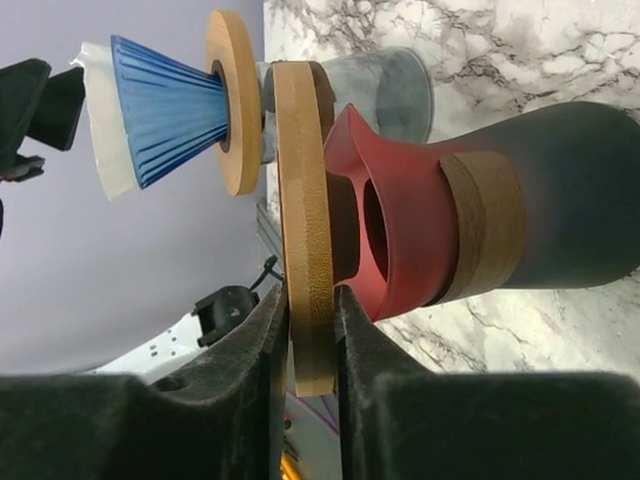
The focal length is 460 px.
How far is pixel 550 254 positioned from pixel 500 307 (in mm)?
127

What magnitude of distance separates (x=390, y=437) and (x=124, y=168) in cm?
27.0

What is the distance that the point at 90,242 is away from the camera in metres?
0.78

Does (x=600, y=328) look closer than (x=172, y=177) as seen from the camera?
Yes

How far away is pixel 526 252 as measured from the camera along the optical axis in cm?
17.2

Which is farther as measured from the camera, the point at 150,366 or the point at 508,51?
the point at 150,366

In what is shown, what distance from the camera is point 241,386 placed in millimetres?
70

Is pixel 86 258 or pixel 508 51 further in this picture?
pixel 86 258

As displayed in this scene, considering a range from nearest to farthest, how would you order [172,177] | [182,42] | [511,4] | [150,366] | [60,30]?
1. [511,4]
2. [150,366]
3. [60,30]
4. [182,42]
5. [172,177]

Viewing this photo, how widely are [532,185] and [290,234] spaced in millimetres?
103

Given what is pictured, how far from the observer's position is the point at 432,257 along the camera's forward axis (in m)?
0.16

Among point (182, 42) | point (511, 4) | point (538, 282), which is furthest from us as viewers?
point (182, 42)

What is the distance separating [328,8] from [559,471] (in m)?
0.50

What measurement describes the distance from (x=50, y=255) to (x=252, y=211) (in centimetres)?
34.0

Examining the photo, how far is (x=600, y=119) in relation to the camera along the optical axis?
19.1cm

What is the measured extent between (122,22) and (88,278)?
419 millimetres

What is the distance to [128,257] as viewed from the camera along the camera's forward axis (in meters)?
0.81

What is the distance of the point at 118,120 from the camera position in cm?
25.2

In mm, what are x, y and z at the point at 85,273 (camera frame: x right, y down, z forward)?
(-399, 57, 795)

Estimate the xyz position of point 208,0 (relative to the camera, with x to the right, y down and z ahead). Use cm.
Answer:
(-16.4, -35.4, 67.6)

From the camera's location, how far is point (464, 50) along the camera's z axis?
0.944ft

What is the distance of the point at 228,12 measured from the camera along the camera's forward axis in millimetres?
277

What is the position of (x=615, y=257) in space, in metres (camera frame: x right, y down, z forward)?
(0.125, 0.007, 0.190)
